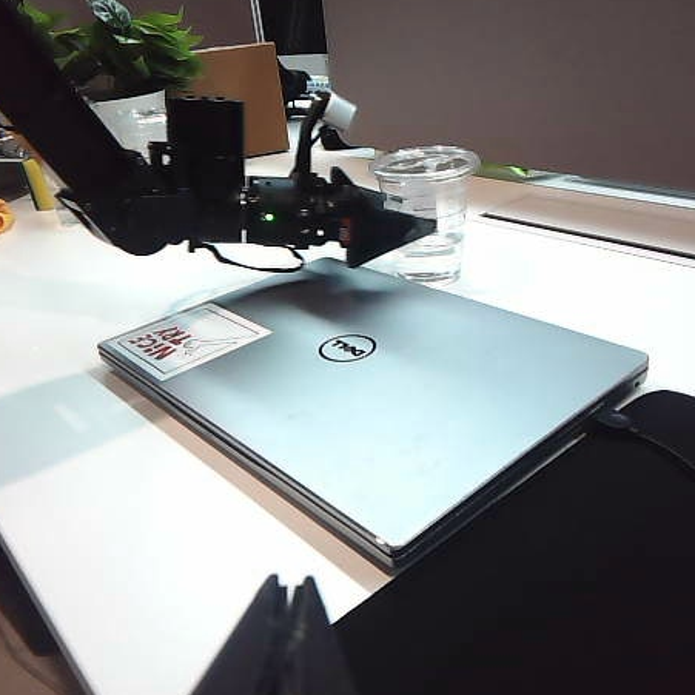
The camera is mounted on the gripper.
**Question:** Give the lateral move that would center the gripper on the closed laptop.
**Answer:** Right: 2 cm

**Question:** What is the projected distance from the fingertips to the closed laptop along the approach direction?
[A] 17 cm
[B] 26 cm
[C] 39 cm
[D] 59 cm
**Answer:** B

